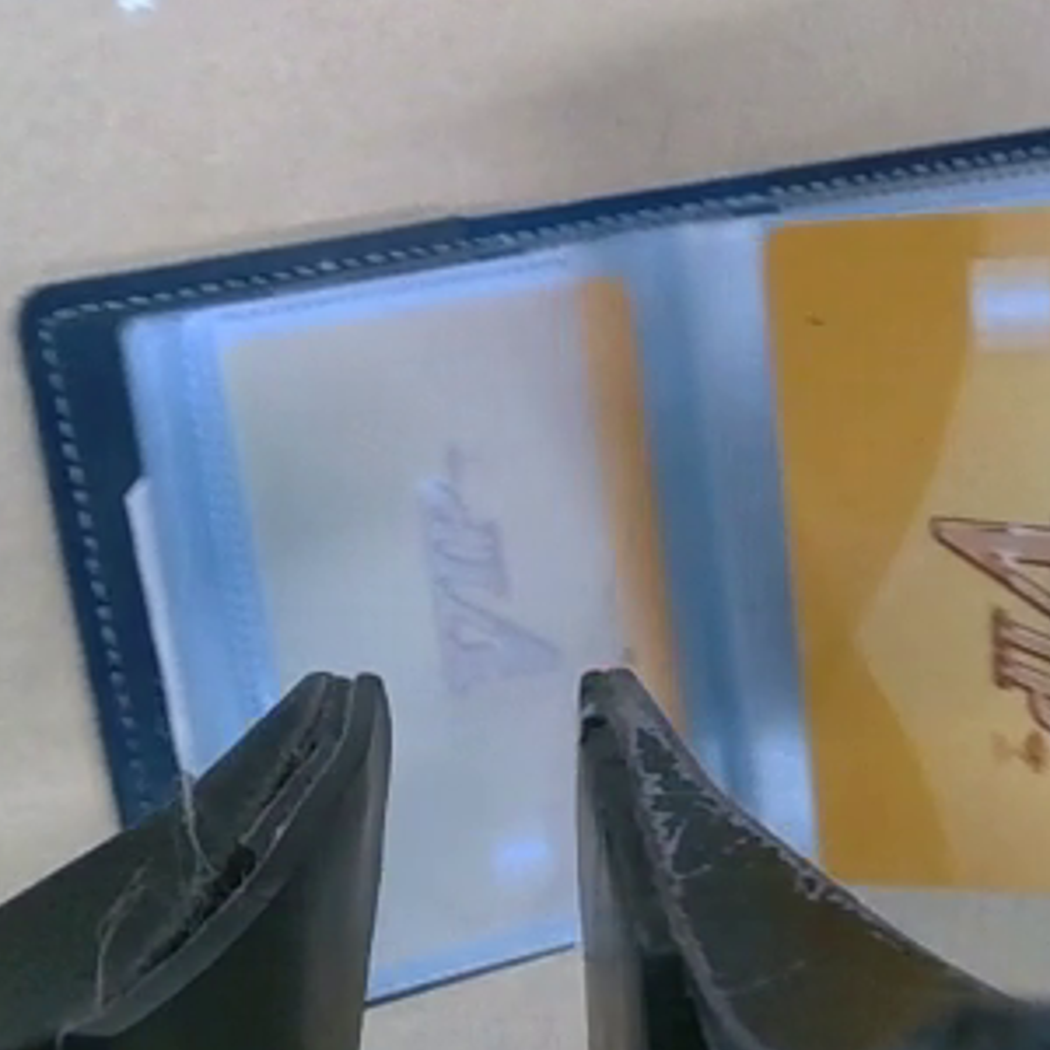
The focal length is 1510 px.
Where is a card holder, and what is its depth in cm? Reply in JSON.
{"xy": [414, 435], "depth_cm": 19.6}
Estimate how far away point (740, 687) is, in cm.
21.5
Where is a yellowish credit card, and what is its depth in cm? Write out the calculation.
Position in the image: (1030, 358)
Edges: (1032, 211), (1032, 890)
Apparent span = 890 - 211 = 679 px
Real span ≈ 8.0 cm
Distance from the camera = focal length * real span / apparent span = 1510 * 8.0 / 679 = 17.8 cm
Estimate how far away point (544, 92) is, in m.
0.202
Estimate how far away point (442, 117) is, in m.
0.198
